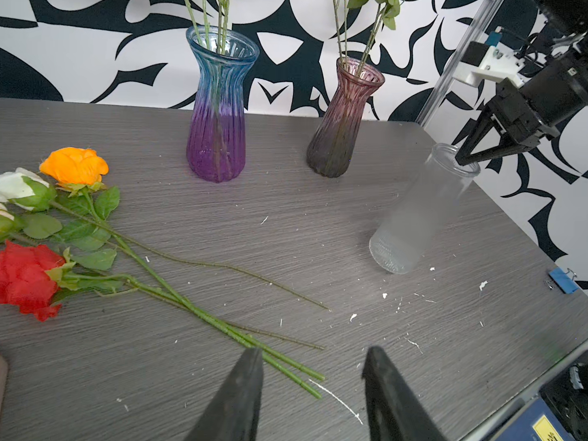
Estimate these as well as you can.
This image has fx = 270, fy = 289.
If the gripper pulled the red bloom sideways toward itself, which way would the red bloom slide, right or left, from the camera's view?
right
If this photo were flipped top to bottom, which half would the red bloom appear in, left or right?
left
